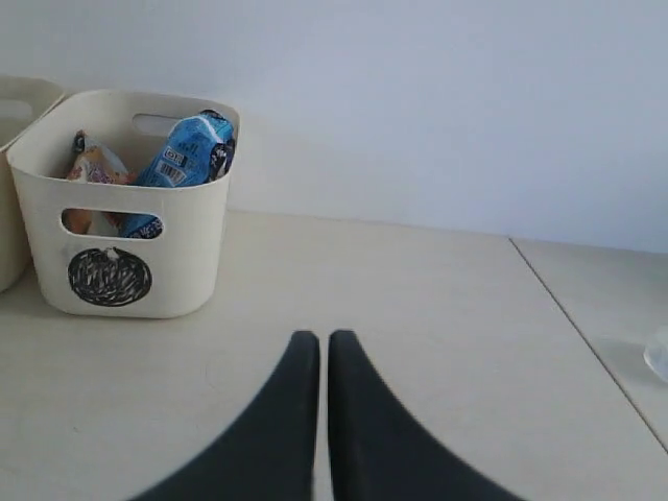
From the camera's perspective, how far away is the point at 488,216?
2.352ft

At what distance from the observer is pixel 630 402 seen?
1.596 ft

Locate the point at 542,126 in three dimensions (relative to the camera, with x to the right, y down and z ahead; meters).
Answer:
(0.263, -0.128, 0.649)

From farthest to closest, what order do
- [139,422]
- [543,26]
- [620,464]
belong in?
[543,26] > [620,464] > [139,422]

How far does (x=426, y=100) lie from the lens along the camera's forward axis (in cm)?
62.1

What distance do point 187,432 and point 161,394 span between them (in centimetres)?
4.4

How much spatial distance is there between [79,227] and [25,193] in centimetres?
5.9

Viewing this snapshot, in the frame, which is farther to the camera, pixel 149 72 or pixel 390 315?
pixel 149 72

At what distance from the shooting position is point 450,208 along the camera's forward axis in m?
0.706

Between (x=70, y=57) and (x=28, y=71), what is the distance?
0.170 ft

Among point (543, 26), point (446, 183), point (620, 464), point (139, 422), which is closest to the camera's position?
point (139, 422)

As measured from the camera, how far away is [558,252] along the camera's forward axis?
28.48 inches

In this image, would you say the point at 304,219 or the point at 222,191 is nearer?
the point at 222,191

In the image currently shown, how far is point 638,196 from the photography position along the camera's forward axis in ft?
2.343

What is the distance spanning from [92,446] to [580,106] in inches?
24.61

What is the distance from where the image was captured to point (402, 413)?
0.083m

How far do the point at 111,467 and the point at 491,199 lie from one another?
0.545 meters

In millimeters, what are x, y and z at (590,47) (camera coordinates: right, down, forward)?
(298, -209, 599)

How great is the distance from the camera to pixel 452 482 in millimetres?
63

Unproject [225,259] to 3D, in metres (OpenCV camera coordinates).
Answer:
(-0.122, 0.035, 0.589)

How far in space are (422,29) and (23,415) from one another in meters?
0.524

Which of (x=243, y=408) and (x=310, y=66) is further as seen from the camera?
(x=310, y=66)

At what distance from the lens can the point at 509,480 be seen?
0.392 m
